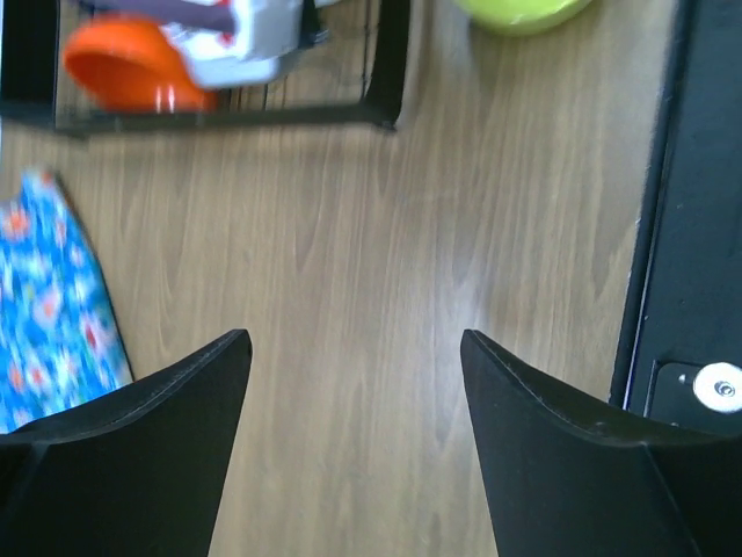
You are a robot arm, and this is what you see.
[request] Compute the lateral displacement of the dish rack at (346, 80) from the center of the fingertips. Answer in centimeters.
[reply] Left by 1.6 centimetres
[request] would 60 centimetres of forward travel leave the gripper short of the dish rack
[reply] No
